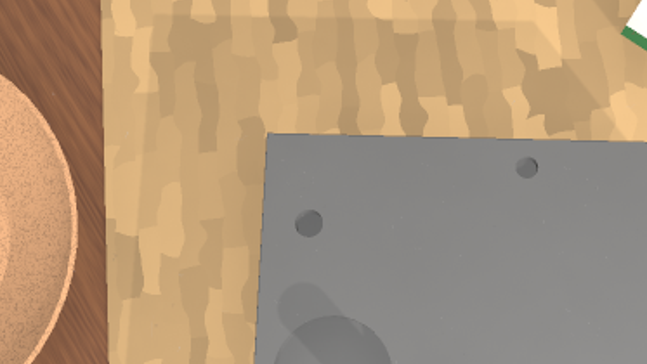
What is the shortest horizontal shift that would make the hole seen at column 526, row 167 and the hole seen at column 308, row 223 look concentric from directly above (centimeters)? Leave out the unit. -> 9.3
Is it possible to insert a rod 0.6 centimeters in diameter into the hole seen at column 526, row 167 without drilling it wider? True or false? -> True.
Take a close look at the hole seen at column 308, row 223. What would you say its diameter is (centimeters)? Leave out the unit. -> 1.2
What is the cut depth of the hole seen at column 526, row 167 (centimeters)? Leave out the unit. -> 0.4
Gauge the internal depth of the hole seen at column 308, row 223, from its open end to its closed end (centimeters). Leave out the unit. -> 1.0
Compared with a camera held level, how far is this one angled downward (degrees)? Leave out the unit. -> 76
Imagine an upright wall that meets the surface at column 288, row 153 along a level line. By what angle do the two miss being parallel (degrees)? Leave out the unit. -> 90
